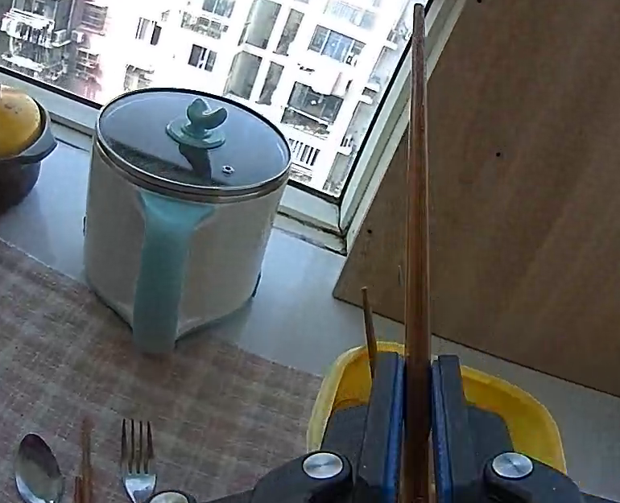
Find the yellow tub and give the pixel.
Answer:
(537, 419)

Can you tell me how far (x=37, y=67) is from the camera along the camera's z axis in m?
0.613

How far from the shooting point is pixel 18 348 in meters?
0.348

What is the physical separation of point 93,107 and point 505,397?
61.0 cm

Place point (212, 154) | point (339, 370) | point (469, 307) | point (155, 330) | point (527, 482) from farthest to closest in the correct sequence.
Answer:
1. point (469, 307)
2. point (212, 154)
3. point (155, 330)
4. point (339, 370)
5. point (527, 482)

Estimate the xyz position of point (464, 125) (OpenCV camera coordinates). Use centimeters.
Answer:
(13.8, -11.7, 42.8)

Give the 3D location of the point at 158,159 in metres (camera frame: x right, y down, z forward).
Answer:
(-0.112, -0.065, 0.347)

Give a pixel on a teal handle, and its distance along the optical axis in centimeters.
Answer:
(187, 210), 32.8 centimeters

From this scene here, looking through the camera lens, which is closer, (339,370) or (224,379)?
(339,370)

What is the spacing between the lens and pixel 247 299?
48.4cm

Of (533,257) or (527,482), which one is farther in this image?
(533,257)

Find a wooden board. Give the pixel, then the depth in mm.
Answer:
[589, 186], 428 mm

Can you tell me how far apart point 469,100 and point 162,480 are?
40.1 cm

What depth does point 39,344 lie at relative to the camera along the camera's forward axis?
0.360 metres

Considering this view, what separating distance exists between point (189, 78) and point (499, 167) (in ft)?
1.274

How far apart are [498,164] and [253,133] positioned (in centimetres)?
22.7

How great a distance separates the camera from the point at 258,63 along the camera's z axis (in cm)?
56.0

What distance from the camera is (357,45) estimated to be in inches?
20.59

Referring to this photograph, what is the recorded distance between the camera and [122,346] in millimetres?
388

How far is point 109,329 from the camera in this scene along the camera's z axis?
397mm

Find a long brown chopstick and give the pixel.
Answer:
[418, 186]
